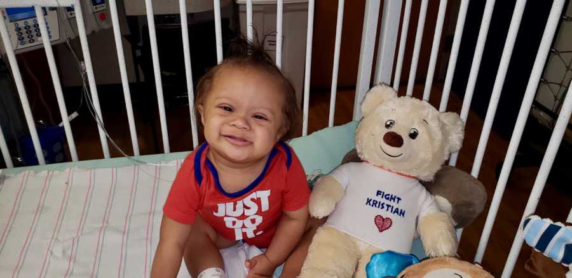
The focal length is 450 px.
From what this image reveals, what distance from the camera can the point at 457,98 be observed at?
2.77 metres

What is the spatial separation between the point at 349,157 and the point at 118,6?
1.78m

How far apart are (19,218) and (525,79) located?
2.20 metres

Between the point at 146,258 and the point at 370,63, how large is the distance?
798 millimetres

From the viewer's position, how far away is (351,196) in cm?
99

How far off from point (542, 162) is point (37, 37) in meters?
1.48

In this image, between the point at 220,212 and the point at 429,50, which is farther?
the point at 429,50

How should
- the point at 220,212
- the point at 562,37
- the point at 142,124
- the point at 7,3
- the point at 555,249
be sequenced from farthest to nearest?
the point at 142,124
the point at 562,37
the point at 7,3
the point at 220,212
the point at 555,249

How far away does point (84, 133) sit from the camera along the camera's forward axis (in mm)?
2303

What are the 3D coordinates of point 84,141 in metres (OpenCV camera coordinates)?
(-0.99, 0.01, 2.23)

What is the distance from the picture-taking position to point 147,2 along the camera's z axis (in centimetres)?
114

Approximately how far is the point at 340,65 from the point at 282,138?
1.99m

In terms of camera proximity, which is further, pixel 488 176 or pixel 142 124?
pixel 142 124

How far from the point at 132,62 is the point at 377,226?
209 centimetres

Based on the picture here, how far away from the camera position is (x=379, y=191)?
973 millimetres

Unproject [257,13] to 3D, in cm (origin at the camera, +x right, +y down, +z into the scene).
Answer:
(-13, -58, 211)

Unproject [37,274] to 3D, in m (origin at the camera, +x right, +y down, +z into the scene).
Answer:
(-0.55, 0.30, 1.00)

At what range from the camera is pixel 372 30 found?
1.27m

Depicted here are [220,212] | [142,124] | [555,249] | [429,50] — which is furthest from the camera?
[429,50]

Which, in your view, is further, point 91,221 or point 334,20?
point 334,20

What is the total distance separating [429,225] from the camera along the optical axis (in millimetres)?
938

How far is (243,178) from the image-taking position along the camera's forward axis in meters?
0.92

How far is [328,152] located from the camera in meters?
1.26
